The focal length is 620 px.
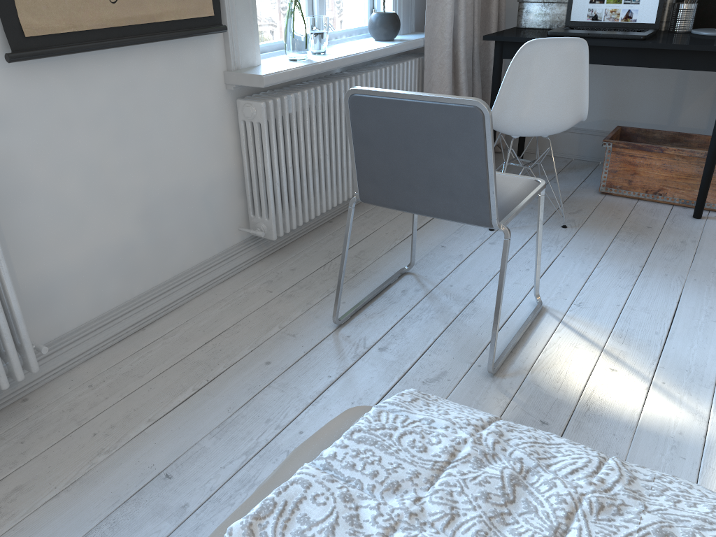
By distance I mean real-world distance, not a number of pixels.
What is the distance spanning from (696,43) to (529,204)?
97 cm

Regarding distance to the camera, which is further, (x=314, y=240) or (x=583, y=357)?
(x=314, y=240)

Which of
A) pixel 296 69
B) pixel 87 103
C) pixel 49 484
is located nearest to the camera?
pixel 49 484

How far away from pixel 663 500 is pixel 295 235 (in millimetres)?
2224

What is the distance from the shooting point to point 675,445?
1.56 metres

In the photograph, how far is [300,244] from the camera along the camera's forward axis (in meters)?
2.70

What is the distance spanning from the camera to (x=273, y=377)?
1.84 meters

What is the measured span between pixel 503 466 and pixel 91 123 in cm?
162

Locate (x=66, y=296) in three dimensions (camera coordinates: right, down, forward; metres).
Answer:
(-0.89, 0.05, 1.89)

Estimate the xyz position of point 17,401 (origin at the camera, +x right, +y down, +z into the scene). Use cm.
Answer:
(-97, 35, 176)

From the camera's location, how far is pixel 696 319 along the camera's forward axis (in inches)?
82.3

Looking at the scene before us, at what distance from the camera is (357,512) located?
0.64 meters

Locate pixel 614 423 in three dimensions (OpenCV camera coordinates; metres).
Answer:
(0.68, 0.38, 1.64)

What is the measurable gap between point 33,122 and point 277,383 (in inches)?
38.7

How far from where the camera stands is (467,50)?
3311mm

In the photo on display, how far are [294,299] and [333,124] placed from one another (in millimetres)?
834

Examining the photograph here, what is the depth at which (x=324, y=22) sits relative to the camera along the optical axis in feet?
8.21

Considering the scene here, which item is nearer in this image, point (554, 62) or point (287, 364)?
point (287, 364)

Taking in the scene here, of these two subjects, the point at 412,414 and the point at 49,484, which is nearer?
the point at 412,414

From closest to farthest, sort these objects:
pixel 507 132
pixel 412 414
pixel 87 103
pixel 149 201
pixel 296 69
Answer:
1. pixel 412 414
2. pixel 87 103
3. pixel 149 201
4. pixel 296 69
5. pixel 507 132

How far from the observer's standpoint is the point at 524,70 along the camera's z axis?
246 centimetres

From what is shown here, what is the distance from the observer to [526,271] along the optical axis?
7.98 ft

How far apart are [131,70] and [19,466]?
46.1 inches
